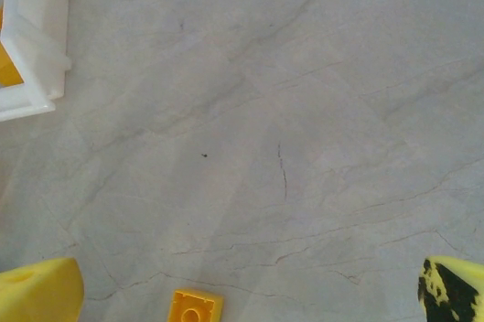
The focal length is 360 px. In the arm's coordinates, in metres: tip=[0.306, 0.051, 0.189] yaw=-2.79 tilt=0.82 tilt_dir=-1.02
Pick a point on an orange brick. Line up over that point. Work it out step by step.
Orange brick: pixel (192, 321)
Where the gripper would land: (299, 269)
Gap right in the image ≈ -0.074 m
Gap up in the image ≈ -0.034 m
Image right, in the arm's axes = (cos(yaw), sin(yaw)) = (cos(-2.79), sin(-2.79)) = (-0.939, -0.344)
Image up, in the arm's axes = (-sin(yaw), cos(yaw)) = (0.344, -0.939)
Move = gap right · image right + gap up · image up = -0.074 · (-0.939, -0.344) + (-0.034) · (0.344, -0.939) = (0.058, 0.057) m
Goal = tip + move = (0.306, 0.051) + (0.058, 0.057) = (0.364, 0.108) m
Distance to move = √(0.058² + 0.057²) = 0.081 m
Lined up to begin with (within 0.02 m)? 0.081 ≥ 0.02, so no
